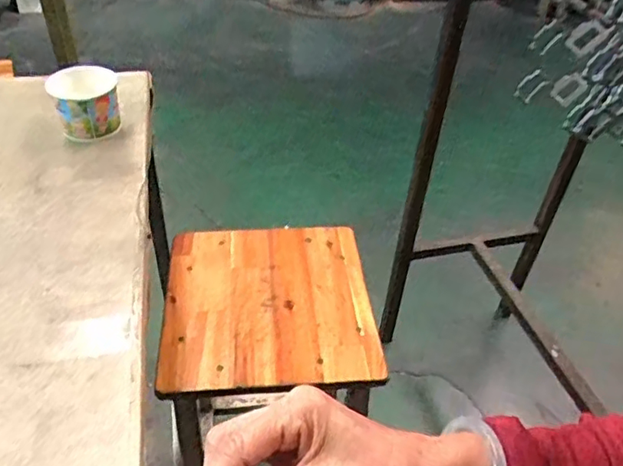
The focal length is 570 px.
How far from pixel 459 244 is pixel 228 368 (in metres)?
0.813

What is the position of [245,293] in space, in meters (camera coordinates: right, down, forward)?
(-0.095, 0.087, 0.818)

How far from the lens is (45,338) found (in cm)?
55.0

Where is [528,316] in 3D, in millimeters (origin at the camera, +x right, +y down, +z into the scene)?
(470, 180, 1226)

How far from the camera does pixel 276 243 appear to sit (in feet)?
2.922

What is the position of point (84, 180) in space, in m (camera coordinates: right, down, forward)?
(-0.294, -0.068, 0.731)

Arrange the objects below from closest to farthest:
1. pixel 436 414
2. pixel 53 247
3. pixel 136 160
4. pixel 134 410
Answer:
pixel 134 410 < pixel 53 247 < pixel 136 160 < pixel 436 414

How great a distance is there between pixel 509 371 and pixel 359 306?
2.900ft

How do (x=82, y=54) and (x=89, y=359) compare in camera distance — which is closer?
(x=89, y=359)

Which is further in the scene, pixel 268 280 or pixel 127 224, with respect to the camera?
pixel 268 280

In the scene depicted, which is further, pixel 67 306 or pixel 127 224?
pixel 127 224

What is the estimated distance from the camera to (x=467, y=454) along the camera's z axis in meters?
0.310

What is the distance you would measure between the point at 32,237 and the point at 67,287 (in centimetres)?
10.2

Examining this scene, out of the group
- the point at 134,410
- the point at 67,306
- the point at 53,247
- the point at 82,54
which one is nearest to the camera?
the point at 134,410

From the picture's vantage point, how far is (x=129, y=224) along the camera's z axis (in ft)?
2.212

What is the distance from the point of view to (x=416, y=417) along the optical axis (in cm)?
146.5

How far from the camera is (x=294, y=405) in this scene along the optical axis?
288 mm

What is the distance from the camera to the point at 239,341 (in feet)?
2.452

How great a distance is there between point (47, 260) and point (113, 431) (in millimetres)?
233

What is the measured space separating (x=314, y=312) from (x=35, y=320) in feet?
1.201

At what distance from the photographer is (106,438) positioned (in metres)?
0.479

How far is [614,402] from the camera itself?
5.123 feet

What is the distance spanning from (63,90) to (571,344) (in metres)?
1.568
